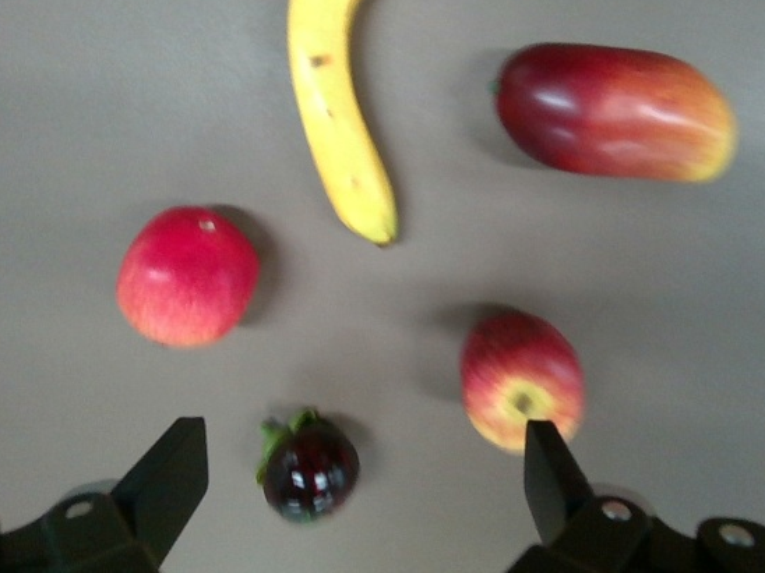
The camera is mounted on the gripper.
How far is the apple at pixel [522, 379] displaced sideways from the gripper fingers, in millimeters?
right by 74 millimeters
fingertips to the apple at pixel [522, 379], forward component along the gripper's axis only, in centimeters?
11.5 centimeters
